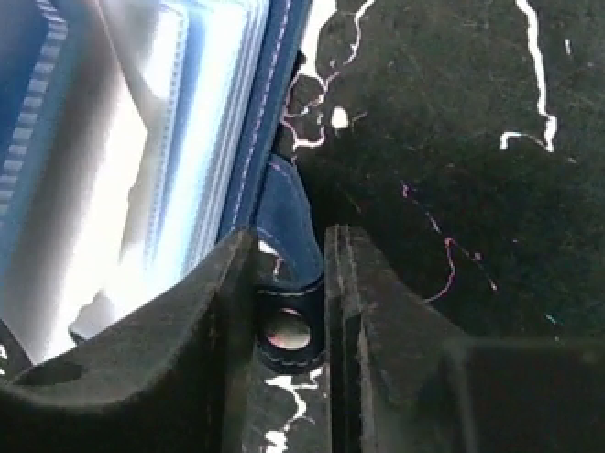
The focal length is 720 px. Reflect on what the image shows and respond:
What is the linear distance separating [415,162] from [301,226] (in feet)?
0.09

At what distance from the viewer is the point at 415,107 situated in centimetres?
14.3

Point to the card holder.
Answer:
(138, 132)

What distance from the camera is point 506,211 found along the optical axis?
14.3cm

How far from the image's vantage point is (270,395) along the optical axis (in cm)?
18.8

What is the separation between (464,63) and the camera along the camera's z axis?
13.5 centimetres

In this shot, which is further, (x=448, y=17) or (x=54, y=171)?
(x=54, y=171)

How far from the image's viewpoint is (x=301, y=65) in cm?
15.0

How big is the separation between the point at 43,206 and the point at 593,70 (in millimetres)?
120

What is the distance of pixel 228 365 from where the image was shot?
97 millimetres

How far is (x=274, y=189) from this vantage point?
0.16 meters

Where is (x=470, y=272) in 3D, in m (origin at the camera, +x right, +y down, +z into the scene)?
(0.035, 0.009, 0.152)

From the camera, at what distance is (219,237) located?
15.8cm

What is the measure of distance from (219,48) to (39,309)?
0.262 feet

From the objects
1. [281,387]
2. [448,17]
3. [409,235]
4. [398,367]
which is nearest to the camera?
[398,367]

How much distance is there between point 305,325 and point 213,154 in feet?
0.13

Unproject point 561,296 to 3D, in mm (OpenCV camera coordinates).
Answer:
(52, 14, 145)

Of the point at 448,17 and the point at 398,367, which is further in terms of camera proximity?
the point at 448,17
